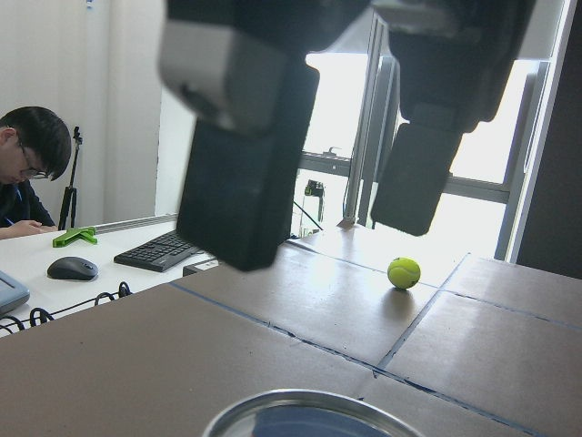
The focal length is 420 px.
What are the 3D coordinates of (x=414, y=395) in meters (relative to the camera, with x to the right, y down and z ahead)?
(0.149, 0.211, 0.512)

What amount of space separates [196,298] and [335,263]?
38.4 cm

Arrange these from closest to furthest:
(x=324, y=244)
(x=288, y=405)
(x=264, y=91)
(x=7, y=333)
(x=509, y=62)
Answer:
1. (x=264, y=91)
2. (x=509, y=62)
3. (x=288, y=405)
4. (x=7, y=333)
5. (x=324, y=244)

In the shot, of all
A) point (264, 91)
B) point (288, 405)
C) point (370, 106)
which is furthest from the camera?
point (370, 106)

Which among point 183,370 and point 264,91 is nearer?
point 264,91

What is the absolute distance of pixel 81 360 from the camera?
49.8 cm

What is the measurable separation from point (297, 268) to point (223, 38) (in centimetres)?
85.6

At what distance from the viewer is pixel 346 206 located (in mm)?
1386

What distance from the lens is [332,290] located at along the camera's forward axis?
82.0 cm

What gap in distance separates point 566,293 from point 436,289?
1.124ft

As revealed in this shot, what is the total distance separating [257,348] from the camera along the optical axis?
57.7 cm

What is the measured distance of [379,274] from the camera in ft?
3.111

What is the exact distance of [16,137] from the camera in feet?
4.184

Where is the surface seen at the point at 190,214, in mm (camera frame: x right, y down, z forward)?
(-25, -2, 103)

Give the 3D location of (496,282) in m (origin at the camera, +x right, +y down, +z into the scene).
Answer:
(0.483, 0.145, 0.994)

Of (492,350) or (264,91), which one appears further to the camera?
(492,350)

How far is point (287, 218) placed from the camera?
0.104 m

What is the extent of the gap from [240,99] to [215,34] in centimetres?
1.2

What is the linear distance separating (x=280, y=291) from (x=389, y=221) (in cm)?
62.5

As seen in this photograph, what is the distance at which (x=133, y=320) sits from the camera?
2.005 feet

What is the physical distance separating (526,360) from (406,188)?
0.599 metres

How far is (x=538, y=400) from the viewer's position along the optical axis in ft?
1.754
